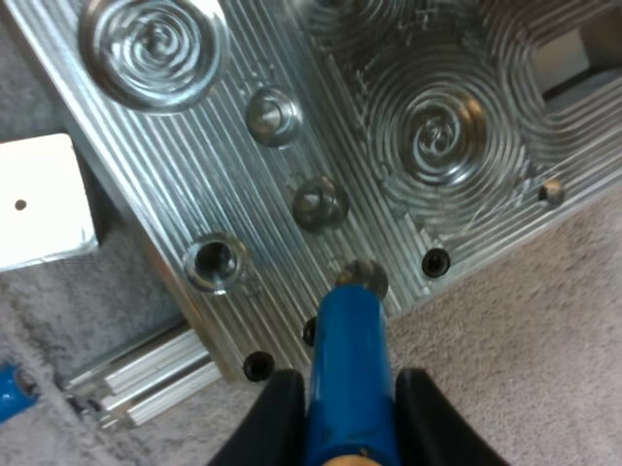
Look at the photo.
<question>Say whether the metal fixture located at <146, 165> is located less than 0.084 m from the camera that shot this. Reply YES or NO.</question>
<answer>NO</answer>
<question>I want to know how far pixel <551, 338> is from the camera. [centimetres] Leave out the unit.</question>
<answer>28.5</answer>
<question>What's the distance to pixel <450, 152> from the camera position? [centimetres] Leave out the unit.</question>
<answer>19.3</answer>
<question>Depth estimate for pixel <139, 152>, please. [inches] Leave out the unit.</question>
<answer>6.6</answer>
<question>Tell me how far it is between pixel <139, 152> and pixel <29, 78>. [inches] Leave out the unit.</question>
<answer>2.9</answer>
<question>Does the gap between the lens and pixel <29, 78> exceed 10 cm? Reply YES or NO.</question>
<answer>YES</answer>
